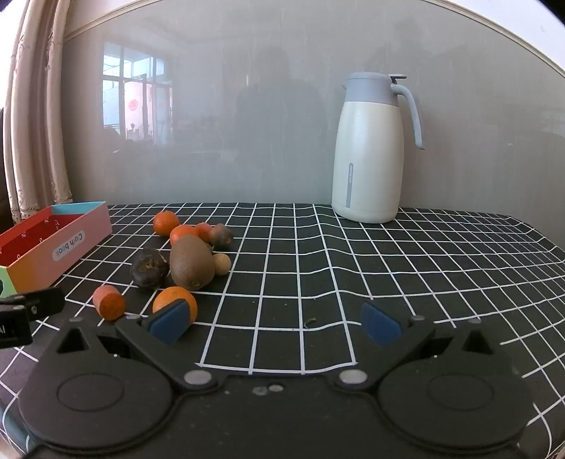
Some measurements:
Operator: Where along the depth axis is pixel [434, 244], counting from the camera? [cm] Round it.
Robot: 36
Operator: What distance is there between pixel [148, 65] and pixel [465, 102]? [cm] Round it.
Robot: 73
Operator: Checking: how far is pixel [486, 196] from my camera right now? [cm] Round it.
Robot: 51
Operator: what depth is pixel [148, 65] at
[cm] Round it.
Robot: 44
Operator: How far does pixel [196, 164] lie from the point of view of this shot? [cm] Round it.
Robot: 53
